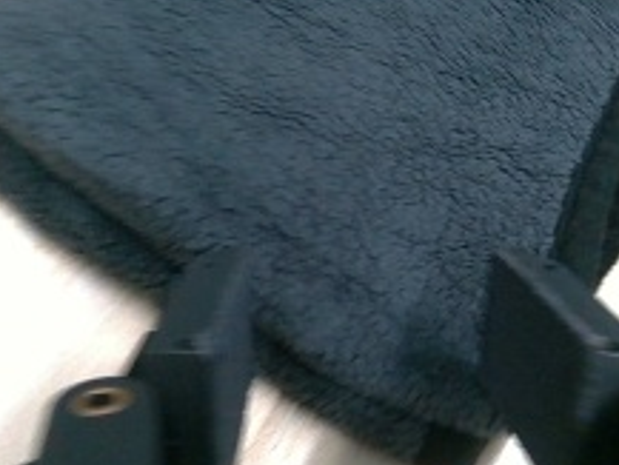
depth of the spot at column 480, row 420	4.6 inches
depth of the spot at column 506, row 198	5.8 inches
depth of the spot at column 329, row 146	5.9 inches
